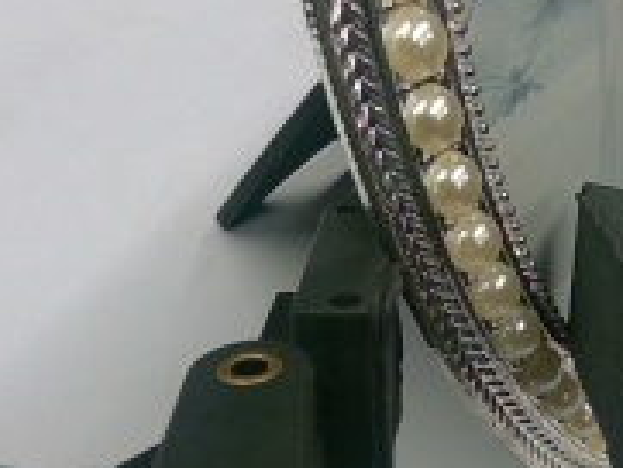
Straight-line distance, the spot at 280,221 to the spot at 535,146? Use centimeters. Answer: 10.2 cm
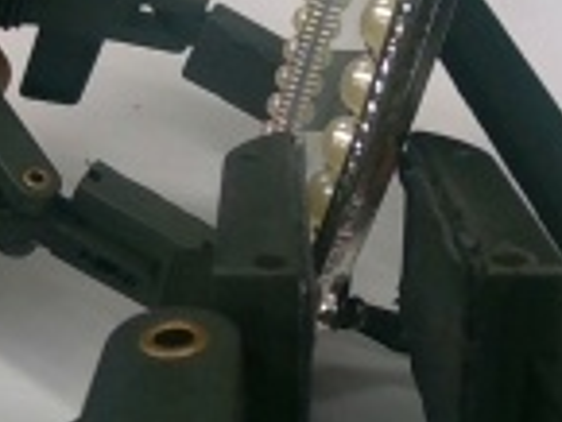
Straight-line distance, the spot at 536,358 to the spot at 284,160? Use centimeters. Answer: 3.6 cm
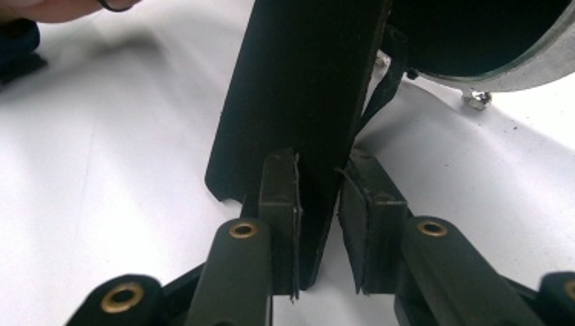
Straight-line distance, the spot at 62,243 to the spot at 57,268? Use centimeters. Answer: 1.2 cm
